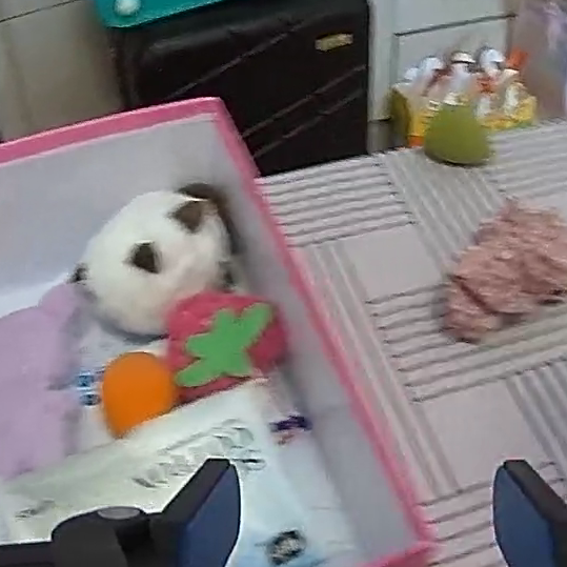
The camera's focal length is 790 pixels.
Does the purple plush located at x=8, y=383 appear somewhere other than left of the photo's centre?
No.
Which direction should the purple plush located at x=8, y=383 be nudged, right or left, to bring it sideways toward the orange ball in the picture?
Right.
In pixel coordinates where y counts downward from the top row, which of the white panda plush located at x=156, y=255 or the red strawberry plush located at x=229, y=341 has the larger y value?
The red strawberry plush.
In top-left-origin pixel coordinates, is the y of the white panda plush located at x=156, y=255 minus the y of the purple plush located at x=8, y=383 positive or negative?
Negative.
